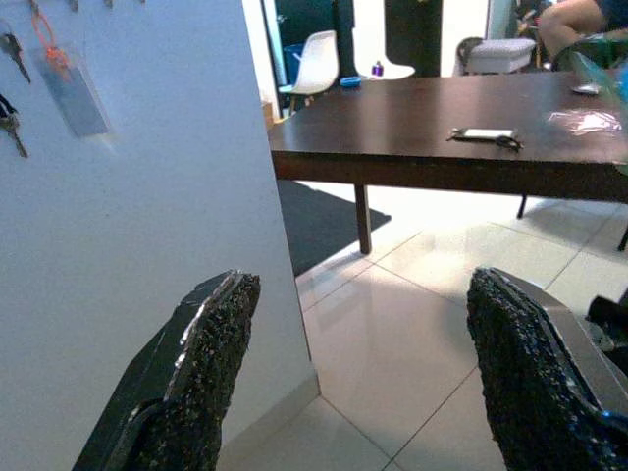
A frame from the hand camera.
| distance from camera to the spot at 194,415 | 7.3 centimetres. |
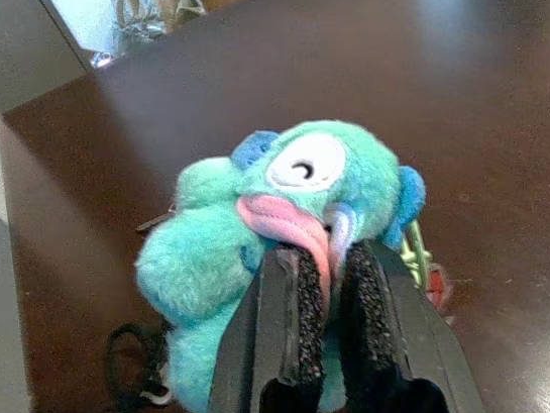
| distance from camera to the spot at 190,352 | 10.0 centimetres. |
